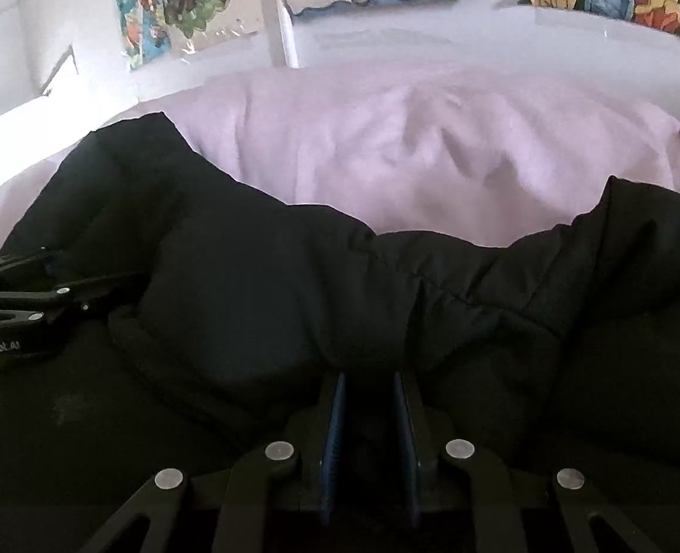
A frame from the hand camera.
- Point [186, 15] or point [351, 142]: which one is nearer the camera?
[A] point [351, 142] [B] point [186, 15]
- [A] point [351, 142]
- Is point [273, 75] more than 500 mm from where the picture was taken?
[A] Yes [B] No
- [B] No
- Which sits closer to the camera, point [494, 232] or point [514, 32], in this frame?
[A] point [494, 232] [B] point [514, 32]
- [A] point [494, 232]
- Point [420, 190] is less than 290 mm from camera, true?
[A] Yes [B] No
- [A] Yes
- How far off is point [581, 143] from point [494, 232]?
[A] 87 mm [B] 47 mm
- [A] 87 mm
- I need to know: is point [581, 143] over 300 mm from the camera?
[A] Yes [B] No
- [B] No
